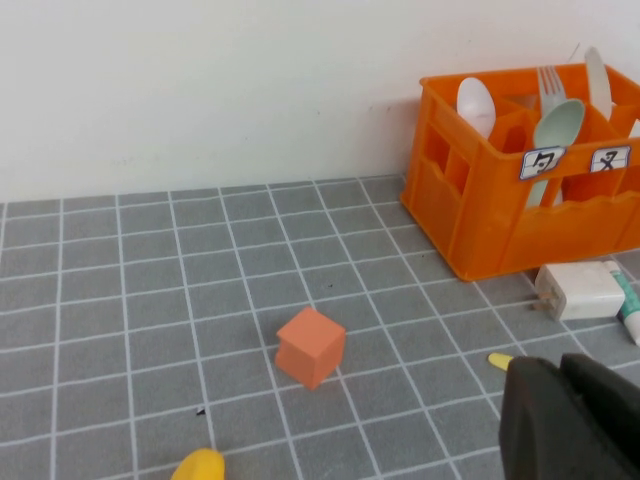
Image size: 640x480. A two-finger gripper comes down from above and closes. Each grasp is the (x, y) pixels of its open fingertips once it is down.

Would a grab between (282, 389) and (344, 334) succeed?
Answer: Yes

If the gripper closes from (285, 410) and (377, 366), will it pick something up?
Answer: No

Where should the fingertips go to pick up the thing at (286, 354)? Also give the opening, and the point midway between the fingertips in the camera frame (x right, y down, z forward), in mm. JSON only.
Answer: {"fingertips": [[263, 343], [357, 370]], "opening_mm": 76, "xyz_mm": [-6, 84, 465]}

